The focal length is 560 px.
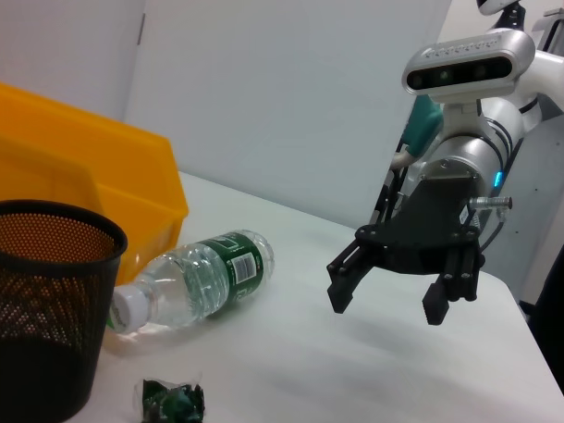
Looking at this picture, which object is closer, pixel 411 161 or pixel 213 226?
pixel 213 226

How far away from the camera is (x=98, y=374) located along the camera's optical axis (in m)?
0.36

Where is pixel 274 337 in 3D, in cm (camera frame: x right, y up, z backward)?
(-0.7, -10.4, -46.7)

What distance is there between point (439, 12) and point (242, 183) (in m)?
0.35

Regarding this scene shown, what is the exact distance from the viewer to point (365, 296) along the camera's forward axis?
0.60m

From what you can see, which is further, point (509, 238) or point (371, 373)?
point (509, 238)

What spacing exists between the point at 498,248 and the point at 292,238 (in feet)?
5.06

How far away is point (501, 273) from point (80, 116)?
1.86 meters

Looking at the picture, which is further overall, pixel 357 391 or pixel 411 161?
pixel 411 161

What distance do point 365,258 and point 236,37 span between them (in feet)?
1.64

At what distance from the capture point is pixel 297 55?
2.544 ft

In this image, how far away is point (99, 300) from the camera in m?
0.30

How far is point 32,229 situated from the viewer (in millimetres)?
337

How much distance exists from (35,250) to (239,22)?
52.3cm

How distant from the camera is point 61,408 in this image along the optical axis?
0.31 meters

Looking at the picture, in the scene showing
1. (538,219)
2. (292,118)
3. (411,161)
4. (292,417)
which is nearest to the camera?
(292,417)

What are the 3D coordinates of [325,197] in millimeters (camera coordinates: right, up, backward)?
(65, 20, -830)

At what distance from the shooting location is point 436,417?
42.7 centimetres

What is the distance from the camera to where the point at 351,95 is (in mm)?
782

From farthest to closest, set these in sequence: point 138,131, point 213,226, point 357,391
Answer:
point 213,226, point 138,131, point 357,391

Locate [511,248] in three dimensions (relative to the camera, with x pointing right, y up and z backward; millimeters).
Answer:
(814, -132, -2032)

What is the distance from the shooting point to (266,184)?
83.6 cm

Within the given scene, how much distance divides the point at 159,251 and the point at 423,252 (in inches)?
8.86
